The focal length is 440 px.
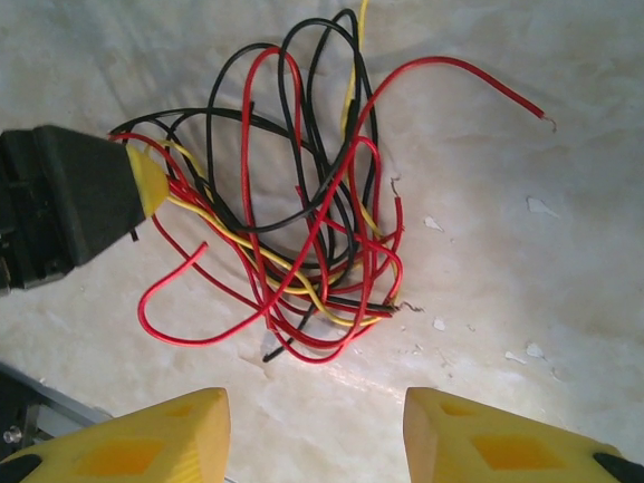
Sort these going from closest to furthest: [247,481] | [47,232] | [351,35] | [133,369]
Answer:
[47,232]
[351,35]
[247,481]
[133,369]

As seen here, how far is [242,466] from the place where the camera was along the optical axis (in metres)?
0.284

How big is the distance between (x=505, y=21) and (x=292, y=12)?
0.119m

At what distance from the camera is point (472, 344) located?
0.231 metres

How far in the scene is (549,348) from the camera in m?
0.218

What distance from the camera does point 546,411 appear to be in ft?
0.719

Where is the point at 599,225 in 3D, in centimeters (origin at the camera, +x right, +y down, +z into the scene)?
(13.2, -0.7, 20.9)

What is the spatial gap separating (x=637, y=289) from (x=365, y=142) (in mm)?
148

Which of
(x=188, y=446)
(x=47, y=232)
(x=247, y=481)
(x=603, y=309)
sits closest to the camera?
(x=188, y=446)

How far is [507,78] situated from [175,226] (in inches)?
8.62

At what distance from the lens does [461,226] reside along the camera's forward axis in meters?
0.231

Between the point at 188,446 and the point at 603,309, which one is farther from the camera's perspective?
the point at 603,309

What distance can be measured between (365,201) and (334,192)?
2.9 cm

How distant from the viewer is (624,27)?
7.98 inches

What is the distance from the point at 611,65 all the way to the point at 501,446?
20.5 centimetres

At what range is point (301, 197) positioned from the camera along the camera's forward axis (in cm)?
25.7

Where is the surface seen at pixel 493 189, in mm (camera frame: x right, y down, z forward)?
(87, -27, 225)

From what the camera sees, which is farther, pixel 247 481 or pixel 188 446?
pixel 247 481

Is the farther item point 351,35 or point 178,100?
point 178,100

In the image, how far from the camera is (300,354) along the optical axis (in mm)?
260

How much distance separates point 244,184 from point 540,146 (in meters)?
0.159

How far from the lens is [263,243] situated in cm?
27.0

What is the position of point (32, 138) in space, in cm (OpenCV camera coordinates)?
(-11.8, -4.2, 17.6)
